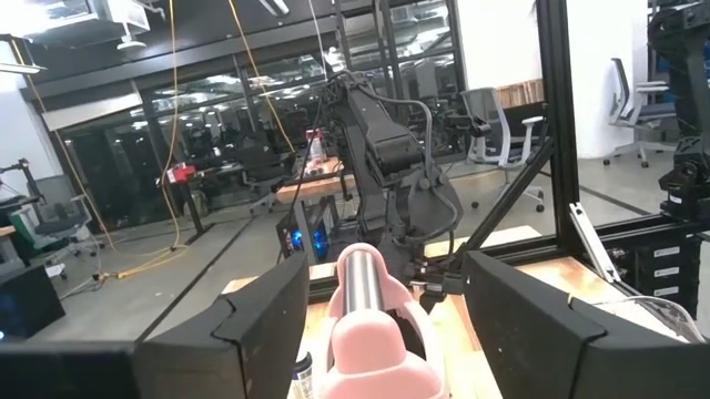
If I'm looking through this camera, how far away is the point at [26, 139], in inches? About 170.0in from the camera.
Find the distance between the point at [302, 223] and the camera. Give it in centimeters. That's 218.3cm.
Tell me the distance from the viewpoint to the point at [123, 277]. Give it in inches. Close to 149.1in.
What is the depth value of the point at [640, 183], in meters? It's roughly 2.954m from the lens.
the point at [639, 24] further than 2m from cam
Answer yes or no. Yes
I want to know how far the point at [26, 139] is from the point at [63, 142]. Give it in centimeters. Around 36.4cm, point to point.
